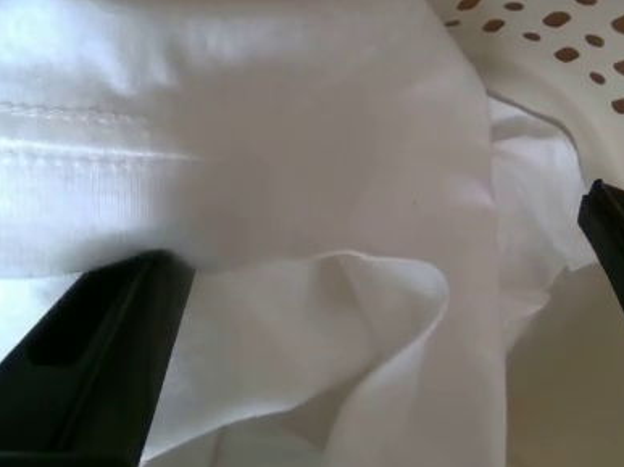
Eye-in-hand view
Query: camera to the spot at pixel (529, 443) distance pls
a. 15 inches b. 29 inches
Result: a
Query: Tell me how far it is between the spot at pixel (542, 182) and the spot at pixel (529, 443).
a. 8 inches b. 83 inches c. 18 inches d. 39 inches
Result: a
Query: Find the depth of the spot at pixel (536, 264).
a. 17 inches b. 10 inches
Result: a
